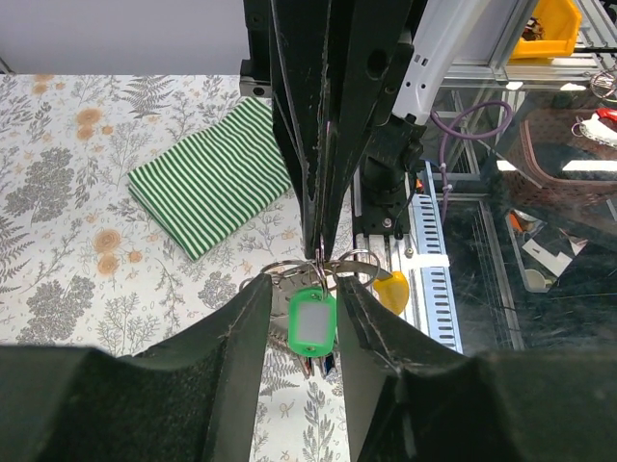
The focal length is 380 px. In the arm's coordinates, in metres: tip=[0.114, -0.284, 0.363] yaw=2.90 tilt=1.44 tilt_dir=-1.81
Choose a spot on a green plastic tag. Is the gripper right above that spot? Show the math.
Green plastic tag: pixel (311, 313)
Spot straight below the gripper: (301, 300)
Gap right in the picture ≈ 0.004 m
Gap up in the picture ≈ -0.005 m
Picture right, in the arm's axes = (cos(yaw), sin(yaw)) = (cos(2.90), sin(2.90)) = (-0.971, 0.239)
Picture up, in the arm's axes = (-sin(yaw), cos(yaw)) = (-0.239, -0.971)
Move = gap right · picture right + gap up · picture up = 0.004 · (-0.971, 0.239) + (-0.005) · (-0.239, -0.971) = (-0.003, 0.006) m
New position = tip + move = (0.114, -0.284) + (-0.003, 0.006) = (0.111, -0.278) m
Distance to move = √((-0.003)² + 0.006²) = 0.007 m
Lined up (within 0.02 m)? 0.007 < 0.02, so yes
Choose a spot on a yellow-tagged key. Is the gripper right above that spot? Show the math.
Yellow-tagged key: pixel (392, 289)
Spot straight below the gripper: (301, 300)
Gap right in the picture ≈ 0.047 m
Gap up in the picture ≈ 0.017 m
Picture right, in the arm's axes = (cos(yaw), sin(yaw)) = (cos(2.90), sin(2.90)) = (-0.971, 0.239)
Picture up, in the arm's axes = (-sin(yaw), cos(yaw)) = (-0.239, -0.971)
Move = gap right · picture right + gap up · picture up = 0.047 · (-0.971, 0.239) + 0.017 · (-0.239, -0.971) = (-0.050, -0.005) m
New position = tip + move = (0.114, -0.284) + (-0.050, -0.005) = (0.064, -0.289) m
Distance to move = √((-0.050)² + (-0.005)²) = 0.050 m
Lined up (within 0.02 m)? 0.050 ≥ 0.02, so no
